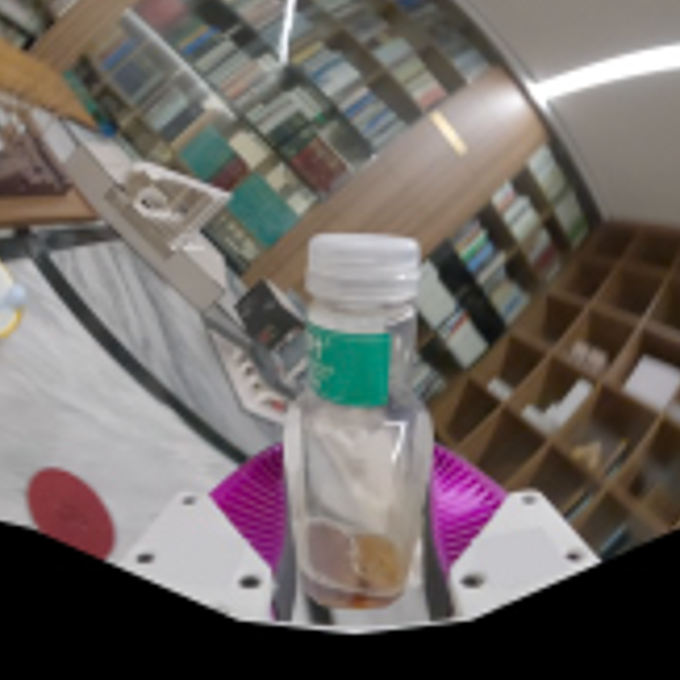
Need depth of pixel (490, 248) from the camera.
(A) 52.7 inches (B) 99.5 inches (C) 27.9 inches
B
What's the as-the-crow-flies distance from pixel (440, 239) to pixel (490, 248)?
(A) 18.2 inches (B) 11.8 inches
A
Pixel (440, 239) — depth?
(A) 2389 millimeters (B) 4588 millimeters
A
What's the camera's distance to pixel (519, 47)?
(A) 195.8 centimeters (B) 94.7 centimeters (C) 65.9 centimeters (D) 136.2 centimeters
A
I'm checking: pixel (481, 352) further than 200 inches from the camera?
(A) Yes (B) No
B
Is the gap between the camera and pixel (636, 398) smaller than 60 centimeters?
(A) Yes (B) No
B
